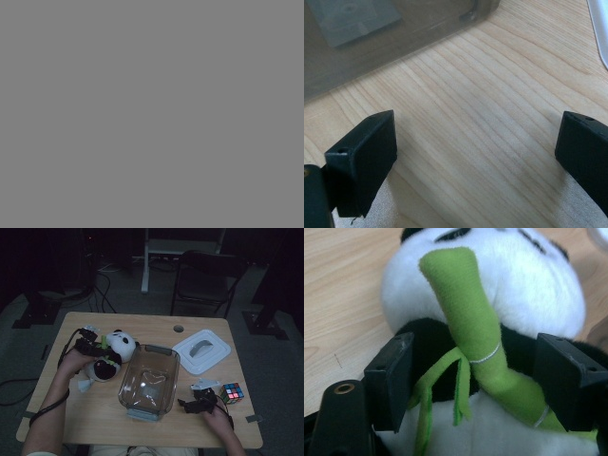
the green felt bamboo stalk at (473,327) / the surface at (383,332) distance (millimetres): 139
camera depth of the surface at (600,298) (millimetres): 236
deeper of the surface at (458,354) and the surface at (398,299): surface at (398,299)
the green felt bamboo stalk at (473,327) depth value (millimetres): 73
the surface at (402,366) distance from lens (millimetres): 79
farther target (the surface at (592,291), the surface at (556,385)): surface at (592,291)
